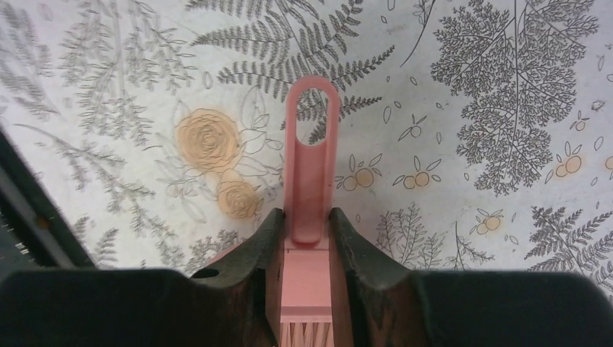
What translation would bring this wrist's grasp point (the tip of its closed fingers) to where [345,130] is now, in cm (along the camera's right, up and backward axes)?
(2.3, 4.6, -3.9)

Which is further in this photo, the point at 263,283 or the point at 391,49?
the point at 391,49

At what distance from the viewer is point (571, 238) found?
0.214 meters

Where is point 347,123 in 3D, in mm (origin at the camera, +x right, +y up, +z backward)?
(23, 32, -187)

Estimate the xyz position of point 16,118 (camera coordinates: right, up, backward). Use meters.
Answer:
(-0.175, 0.035, -0.184)

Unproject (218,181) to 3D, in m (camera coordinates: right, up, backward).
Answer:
(-0.058, -0.003, -0.199)

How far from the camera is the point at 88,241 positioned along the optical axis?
21.3cm

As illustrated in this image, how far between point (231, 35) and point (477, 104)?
0.481ft

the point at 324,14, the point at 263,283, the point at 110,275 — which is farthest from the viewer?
the point at 324,14

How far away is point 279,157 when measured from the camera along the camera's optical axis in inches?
7.62

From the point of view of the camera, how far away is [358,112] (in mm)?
185

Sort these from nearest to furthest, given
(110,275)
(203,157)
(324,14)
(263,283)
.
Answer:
(110,275)
(263,283)
(324,14)
(203,157)

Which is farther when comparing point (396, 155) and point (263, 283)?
point (396, 155)

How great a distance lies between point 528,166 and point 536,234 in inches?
2.06

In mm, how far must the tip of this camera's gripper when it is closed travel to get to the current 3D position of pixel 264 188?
59

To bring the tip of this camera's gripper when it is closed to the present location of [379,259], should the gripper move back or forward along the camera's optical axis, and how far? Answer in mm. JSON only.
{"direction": "back", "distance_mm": 64}

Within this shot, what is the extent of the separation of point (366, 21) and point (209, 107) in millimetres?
100

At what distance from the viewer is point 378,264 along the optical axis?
0.081 m

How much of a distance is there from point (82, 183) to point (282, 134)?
13.3cm

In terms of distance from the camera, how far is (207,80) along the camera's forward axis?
7.01 inches

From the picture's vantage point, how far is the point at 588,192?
20.3 cm

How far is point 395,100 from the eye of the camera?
0.598ft

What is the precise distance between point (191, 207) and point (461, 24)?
0.637 feet

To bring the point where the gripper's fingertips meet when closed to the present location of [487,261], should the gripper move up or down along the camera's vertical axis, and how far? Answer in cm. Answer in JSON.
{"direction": "down", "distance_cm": 4.2}

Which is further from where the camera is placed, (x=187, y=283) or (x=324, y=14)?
(x=324, y=14)

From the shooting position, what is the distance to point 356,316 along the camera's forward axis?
0.064 m

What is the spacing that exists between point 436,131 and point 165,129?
0.164m
